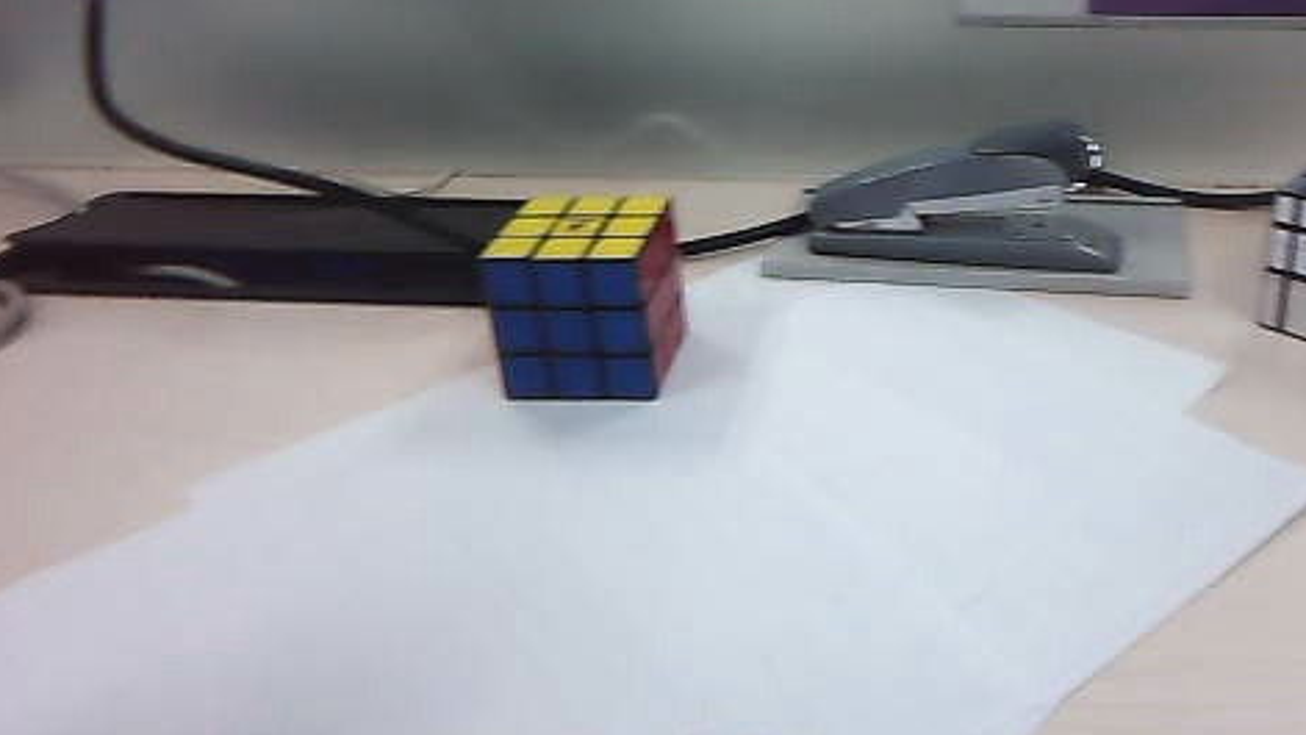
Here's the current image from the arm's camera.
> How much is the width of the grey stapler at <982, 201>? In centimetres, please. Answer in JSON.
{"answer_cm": 5.0}
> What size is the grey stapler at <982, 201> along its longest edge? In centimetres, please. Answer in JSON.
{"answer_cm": 10.8}
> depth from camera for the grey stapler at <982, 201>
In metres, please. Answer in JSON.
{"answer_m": 0.536}
